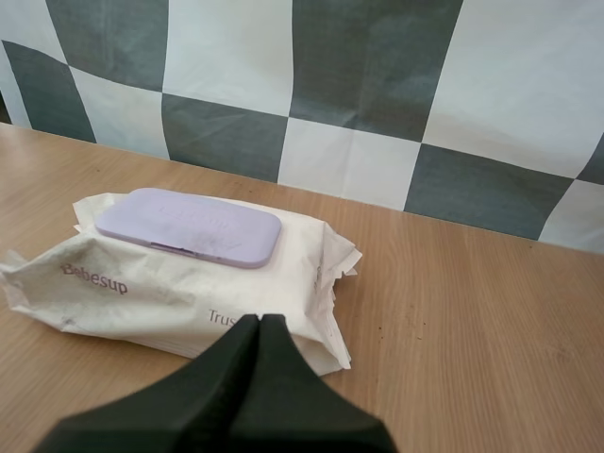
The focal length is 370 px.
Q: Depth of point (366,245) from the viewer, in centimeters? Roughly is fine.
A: The depth of point (366,245) is 37 centimeters.
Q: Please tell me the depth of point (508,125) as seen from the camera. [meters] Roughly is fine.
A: The camera is separated from point (508,125) by 0.36 meters.
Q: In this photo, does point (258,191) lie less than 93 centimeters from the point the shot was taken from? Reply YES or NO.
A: YES
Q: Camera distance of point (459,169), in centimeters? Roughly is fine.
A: From where the picture was taken, point (459,169) is about 40 centimeters away.
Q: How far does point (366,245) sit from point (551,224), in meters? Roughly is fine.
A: Point (366,245) lies at a distance from point (551,224) of about 0.22 meters.
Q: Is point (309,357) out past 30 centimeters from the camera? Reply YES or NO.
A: NO
